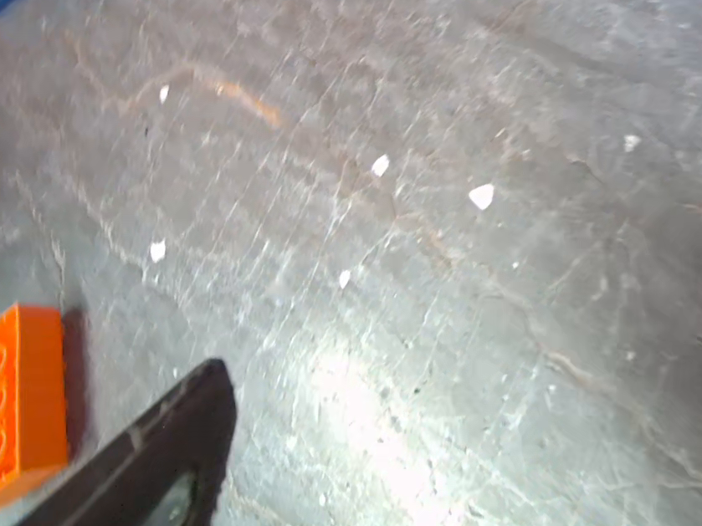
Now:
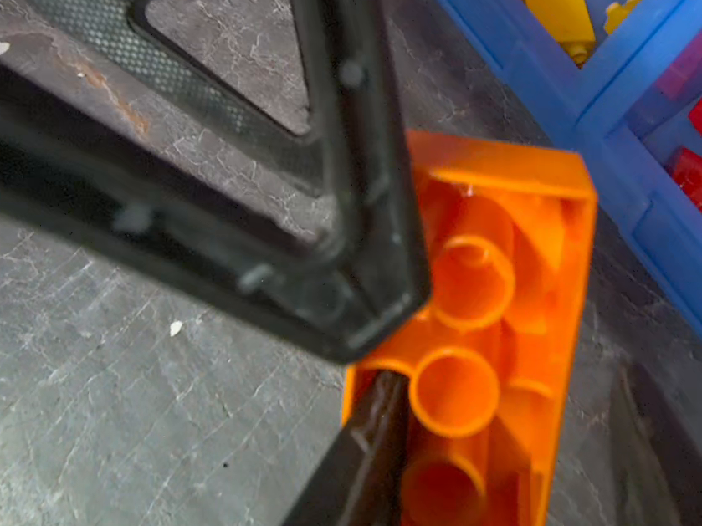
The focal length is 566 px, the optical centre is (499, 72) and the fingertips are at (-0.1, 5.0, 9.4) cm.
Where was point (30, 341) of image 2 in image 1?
[243, 317]
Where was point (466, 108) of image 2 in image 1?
out of view
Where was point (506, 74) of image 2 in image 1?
out of view
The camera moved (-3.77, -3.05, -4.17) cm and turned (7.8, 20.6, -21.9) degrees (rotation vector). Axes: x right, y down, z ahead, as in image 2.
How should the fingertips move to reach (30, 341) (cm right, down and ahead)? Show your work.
Match in image 1: (243, 317)
Lens distortion: small
With the camera's turn undone = (243, 317) rotated by (-7.8, -20.6, 21.9) degrees = (-234, 303)
Shift in x = -234 - 30 = -264 px
Pixels from centre = -234 - 499 = -733 px
Depth = (focal length * move right - pixels from centre * move ahead) / shift = (566 * (-3.77) - (-733) * (-4.17)) / (-264) = (-2133.82 - 3056.61) / (-264) = -5190.43 / (-264) = 19.7 cm
Right of the camera ~ -16.4 cm
Down from the camera ~ 8.8 cm
Offset = (right, down, depth) - fingertips = (-16.4, 8.8, 19.7) - (-0.1, 5.0, 9.4) = (-16.3, 3.8, 10.3) cm
Between the fingers? no
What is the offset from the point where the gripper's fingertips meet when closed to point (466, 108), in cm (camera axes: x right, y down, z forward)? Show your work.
Match in image 1: out of view, so can't triangulate
Estimated depth ~ 28.8 cm
Right of the camera = (x - centre x) * depth / focal length = (466 - 499) * 28.8 / 566 = -1.7 cm
Down from the camera = (y - centre y) * depth / focal length = (108 - 72) * 28.8 / 566 = 1.8 cm
Offset = (right, down, depth) - fingertips = (-1.7, 1.8, 28.8) - (-0.1, 5.0, 9.4) = (-1.6, -3.2, 19.4) cm
Between the fingers? no
